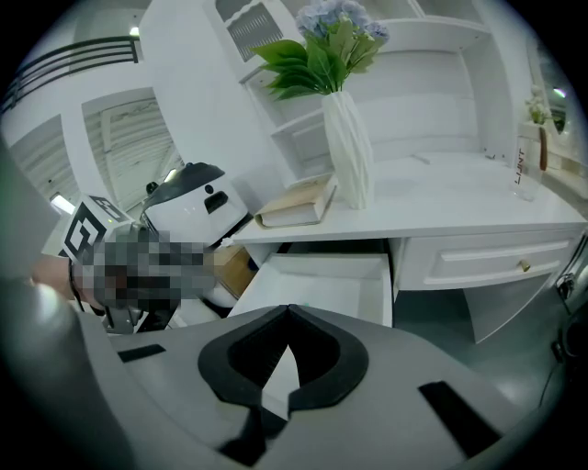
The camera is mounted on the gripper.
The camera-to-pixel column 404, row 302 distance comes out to 25.3 cm.
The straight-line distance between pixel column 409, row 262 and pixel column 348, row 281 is 17.8 cm.
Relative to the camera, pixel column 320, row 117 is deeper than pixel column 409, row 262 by 24.1 cm.
